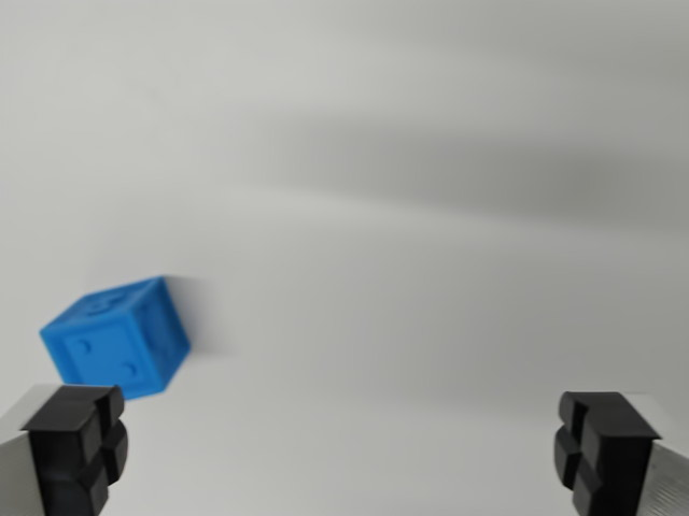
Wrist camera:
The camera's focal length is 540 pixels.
### is point column 256, row 139 further away than 0.2 m from cam
Answer yes or no.
Yes

### At what distance from the camera does point column 231, row 288 appear? Answer in a sentence.
The depth is 0.34 m.

### Distance of point column 591, row 311 relative to point column 256, row 139? Answer in a sentence.
I'd say 0.23 m.

